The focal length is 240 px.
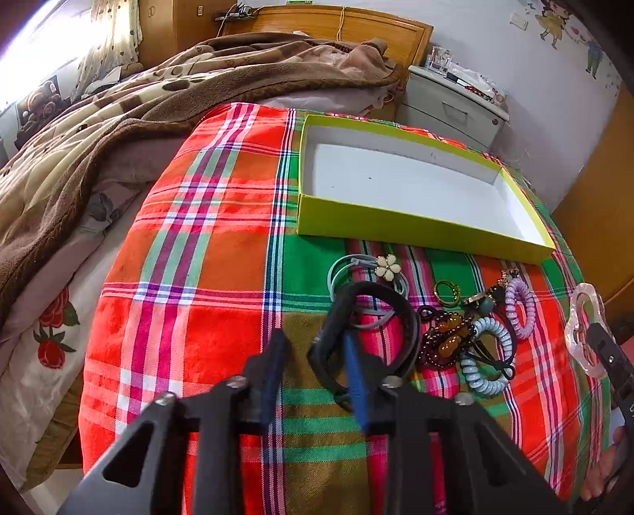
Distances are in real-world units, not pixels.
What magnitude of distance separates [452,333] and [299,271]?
0.10 m

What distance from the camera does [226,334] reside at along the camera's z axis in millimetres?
120

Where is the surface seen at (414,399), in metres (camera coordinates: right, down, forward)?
(0.034, 0.042, 0.069)

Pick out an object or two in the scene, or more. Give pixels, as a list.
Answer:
- black bracelet (399,311)

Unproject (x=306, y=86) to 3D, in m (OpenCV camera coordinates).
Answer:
(-0.014, -0.399, 0.414)

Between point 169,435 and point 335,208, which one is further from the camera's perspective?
point 335,208

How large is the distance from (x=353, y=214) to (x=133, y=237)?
0.16 m

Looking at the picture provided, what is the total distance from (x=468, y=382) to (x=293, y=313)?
119 millimetres

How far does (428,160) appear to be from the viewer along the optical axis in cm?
25.5

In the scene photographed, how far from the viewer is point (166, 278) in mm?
132

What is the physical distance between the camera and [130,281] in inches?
4.99

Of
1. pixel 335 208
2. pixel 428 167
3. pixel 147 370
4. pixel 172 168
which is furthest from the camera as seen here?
pixel 428 167

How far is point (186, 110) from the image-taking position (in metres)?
0.31

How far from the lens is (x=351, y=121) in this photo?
224 millimetres

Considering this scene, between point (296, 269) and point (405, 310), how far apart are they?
69 millimetres

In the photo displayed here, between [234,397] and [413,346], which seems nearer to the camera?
[234,397]

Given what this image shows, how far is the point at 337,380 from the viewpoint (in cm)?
11.7

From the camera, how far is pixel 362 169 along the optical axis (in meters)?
0.22
